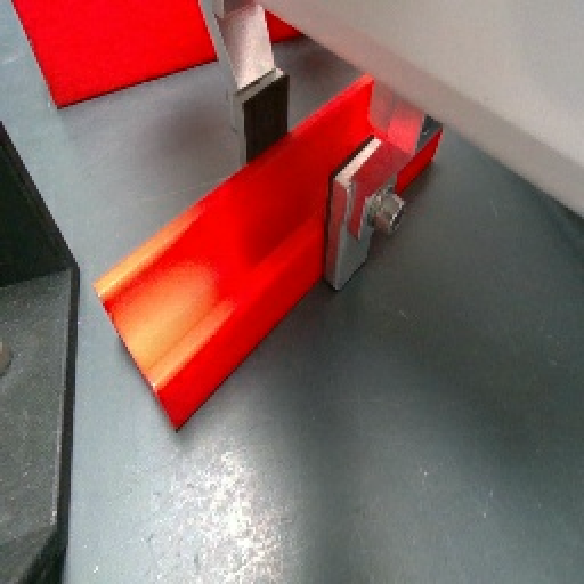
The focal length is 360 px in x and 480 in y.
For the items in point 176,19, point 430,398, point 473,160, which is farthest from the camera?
point 176,19

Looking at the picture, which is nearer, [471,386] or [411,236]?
[471,386]

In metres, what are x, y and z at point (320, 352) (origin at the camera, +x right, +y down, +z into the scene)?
(0.012, 0.016, 0.126)

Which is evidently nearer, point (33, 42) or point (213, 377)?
point (213, 377)

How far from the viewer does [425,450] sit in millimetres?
111

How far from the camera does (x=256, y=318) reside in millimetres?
128

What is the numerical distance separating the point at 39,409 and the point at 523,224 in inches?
7.58

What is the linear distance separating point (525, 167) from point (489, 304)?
0.09 m

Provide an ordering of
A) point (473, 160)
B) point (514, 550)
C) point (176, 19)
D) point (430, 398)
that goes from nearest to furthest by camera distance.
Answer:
point (514, 550) < point (430, 398) < point (473, 160) < point (176, 19)

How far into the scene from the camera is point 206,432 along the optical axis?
0.11 meters

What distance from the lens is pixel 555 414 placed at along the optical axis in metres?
0.12

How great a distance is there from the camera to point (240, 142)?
0.492 ft

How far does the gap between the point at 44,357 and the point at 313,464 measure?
3.65 inches

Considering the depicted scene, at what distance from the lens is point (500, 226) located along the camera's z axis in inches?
6.05

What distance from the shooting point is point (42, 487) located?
0.326 ft

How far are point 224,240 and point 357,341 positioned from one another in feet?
0.18

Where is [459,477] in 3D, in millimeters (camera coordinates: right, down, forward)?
(53, 42, 107)

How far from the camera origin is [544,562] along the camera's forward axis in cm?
9.7

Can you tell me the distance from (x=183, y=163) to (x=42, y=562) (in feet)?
0.43

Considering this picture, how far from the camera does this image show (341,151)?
160 millimetres

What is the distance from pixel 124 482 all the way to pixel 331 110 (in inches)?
5.39

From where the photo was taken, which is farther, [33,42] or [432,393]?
[33,42]

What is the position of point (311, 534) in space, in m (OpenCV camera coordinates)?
(0.007, 0.051, 0.100)
